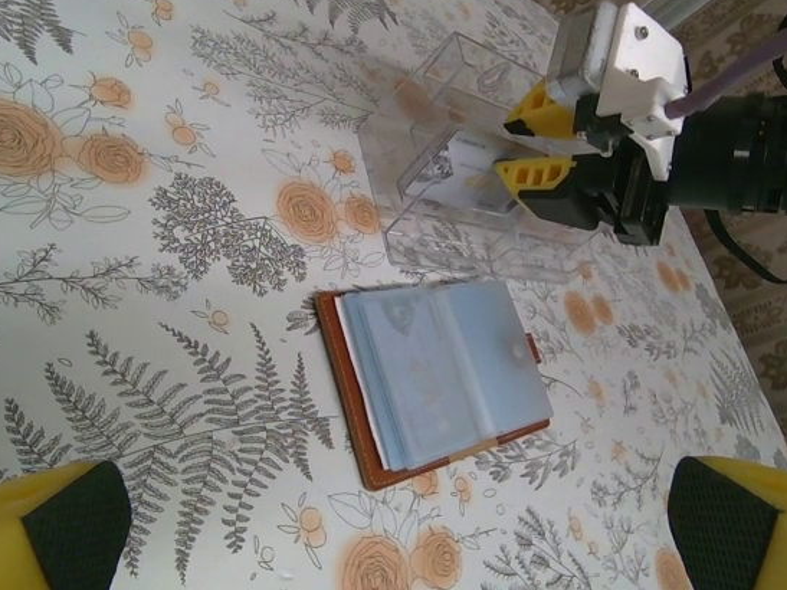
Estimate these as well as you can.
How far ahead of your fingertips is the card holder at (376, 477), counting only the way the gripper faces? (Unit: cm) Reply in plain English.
The fingertips would draw even with the card holder at (376, 477) after a forward move of 13.4 centimetres.

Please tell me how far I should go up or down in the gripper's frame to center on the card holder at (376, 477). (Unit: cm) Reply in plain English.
The up/down offset of the card holder at (376, 477) from the tool axis, in the gripper's frame, is 13.3 centimetres down.

